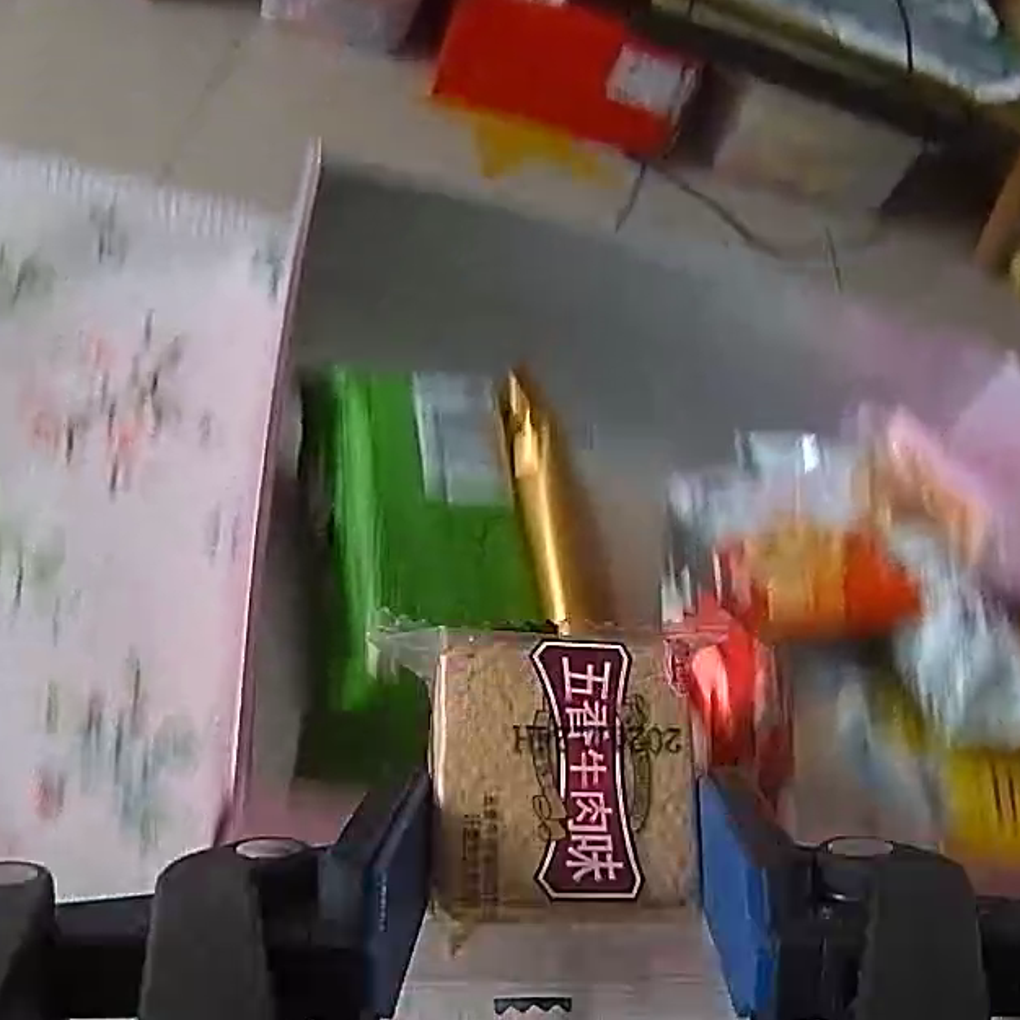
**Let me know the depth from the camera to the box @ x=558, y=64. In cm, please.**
99.8

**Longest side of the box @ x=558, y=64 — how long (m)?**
0.215

